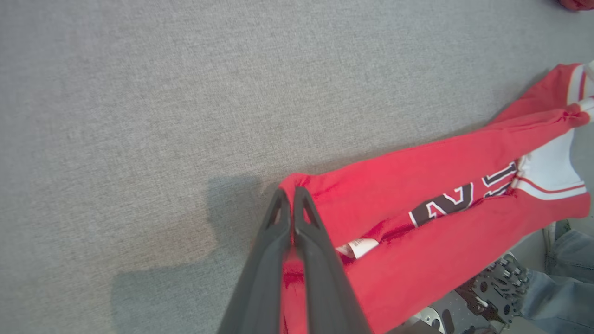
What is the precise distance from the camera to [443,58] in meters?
0.218

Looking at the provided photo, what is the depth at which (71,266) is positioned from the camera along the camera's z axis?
135mm

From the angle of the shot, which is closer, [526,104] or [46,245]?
[46,245]

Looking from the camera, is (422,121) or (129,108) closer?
(129,108)

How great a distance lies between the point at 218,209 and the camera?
0.157m

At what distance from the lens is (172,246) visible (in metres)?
0.149

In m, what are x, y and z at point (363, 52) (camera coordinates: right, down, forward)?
(0.058, -0.094, 0.194)

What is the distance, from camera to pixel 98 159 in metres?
0.142

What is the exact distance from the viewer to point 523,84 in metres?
0.251

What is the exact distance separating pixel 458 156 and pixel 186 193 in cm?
21.4

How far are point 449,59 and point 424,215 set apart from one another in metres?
0.156

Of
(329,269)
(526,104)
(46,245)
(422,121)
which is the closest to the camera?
(329,269)

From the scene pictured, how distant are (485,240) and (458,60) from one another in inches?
7.04

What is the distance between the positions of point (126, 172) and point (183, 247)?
6.1 cm

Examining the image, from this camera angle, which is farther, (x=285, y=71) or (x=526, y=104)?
(x=526, y=104)

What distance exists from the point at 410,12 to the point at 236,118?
0.195m

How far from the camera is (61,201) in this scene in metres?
0.136

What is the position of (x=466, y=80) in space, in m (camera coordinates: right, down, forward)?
(0.171, -0.084, 0.224)

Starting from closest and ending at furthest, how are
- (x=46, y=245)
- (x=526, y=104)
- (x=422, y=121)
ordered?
(x=46, y=245) < (x=422, y=121) < (x=526, y=104)

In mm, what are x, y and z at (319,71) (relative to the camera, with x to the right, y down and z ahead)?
(20, -73, 183)

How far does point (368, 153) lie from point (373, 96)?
0.161 feet

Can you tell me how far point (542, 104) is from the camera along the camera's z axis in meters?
0.234

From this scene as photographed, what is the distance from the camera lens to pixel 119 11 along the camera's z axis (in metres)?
0.154
